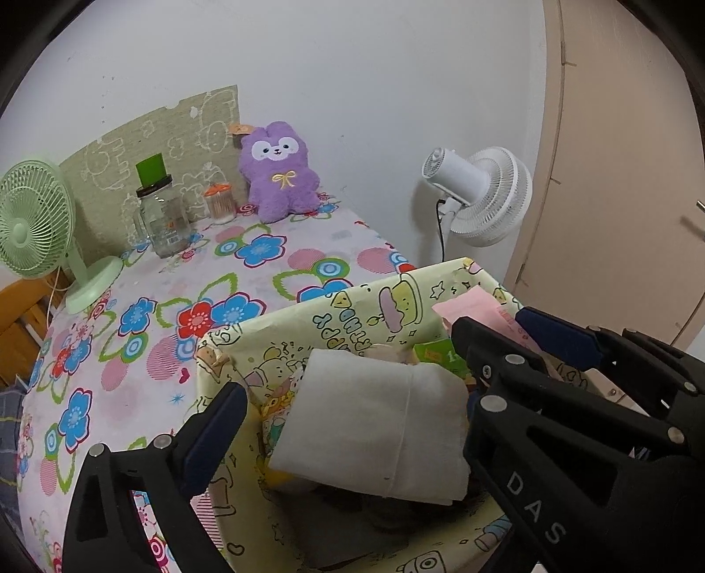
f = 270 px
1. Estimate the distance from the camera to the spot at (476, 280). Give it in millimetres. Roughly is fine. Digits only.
181
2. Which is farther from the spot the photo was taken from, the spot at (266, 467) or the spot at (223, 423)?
spot at (266, 467)
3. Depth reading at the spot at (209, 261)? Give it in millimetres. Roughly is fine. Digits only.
383
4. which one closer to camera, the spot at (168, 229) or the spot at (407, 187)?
spot at (168, 229)
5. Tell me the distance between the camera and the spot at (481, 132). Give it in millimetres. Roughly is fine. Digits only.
674
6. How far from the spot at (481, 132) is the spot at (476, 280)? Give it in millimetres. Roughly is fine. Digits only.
808
